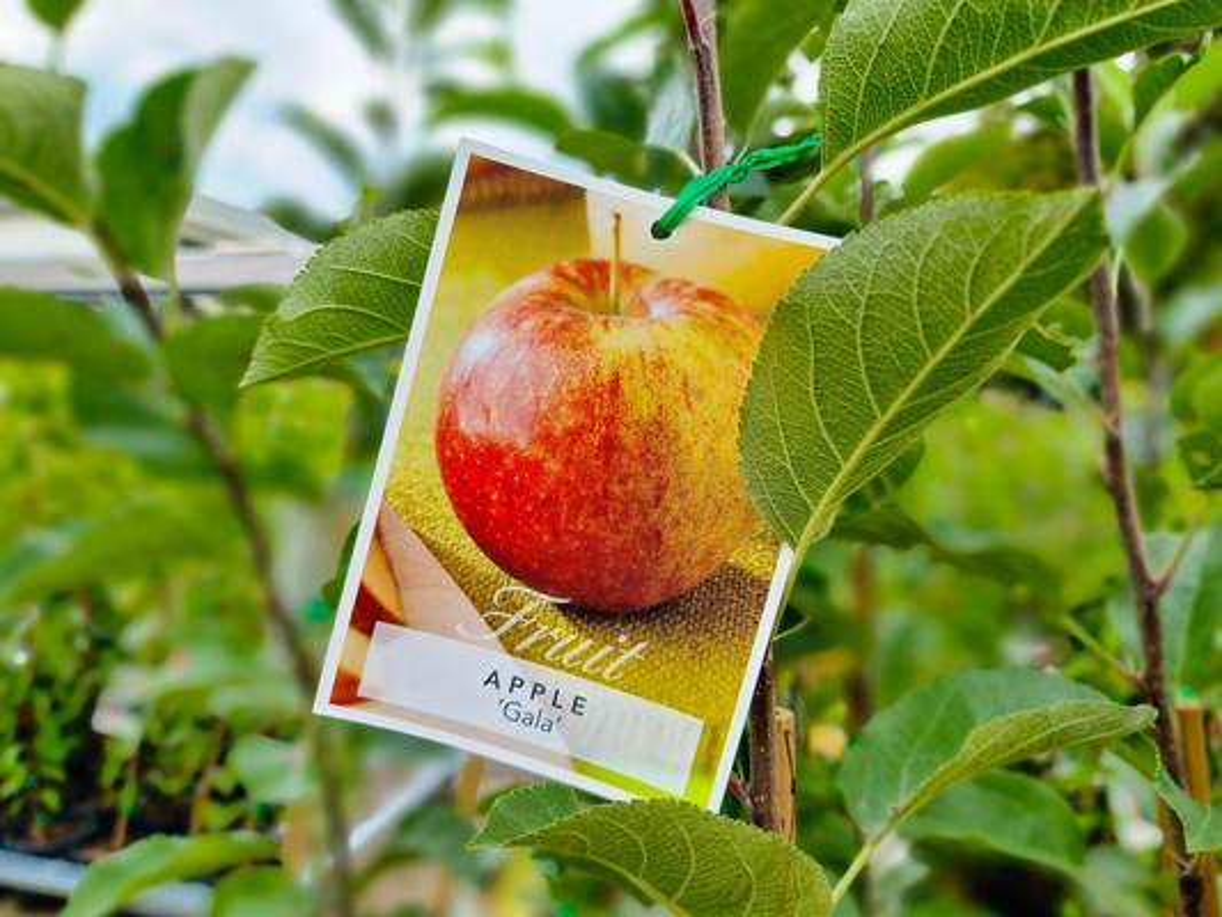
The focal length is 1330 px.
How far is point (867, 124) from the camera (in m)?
0.295
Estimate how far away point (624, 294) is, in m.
0.311
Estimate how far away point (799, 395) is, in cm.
28.0
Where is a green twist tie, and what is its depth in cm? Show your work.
Location: (727, 179)
Endpoints: (649, 230), (817, 134)
Apparent span = √((817 − 649)² + (230 − 134)²) = 193 px
Physical span ≈ 4.3 cm
Distance from the camera = focal length × physical span ÷ apparent span = 1330 × 4.3 ÷ 193 = 29.6 cm
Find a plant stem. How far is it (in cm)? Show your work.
Location: (764, 753)
Endpoints: (766, 831), (769, 649)
Apparent span = √((769 − 766)² + (831 − 649)²) = 182 px
Physical span ≈ 4.1 cm
Distance from the camera = focal length × physical span ÷ apparent span = 1330 × 4.1 ÷ 182 = 30.0 cm
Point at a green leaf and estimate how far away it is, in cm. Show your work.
Location: (897, 342)
Endpoints: (750, 480), (1090, 191)
Apparent span = √((1090 − 750)² + (480 − 191)²) = 446 px
Physical span ≈ 8.9 cm
Distance from the camera = focal length × physical span ÷ apparent span = 1330 × 8.9 ÷ 446 = 26.5 cm
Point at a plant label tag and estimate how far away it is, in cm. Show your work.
Location: (572, 489)
Endpoints: (544, 773), (599, 182)
Apparent span = √((599 − 544)² + (773 − 182)²) = 594 px
Physical span ≈ 13.5 cm
Distance from the camera = focal length × physical span ÷ apparent span = 1330 × 13.5 ÷ 594 = 30.2 cm
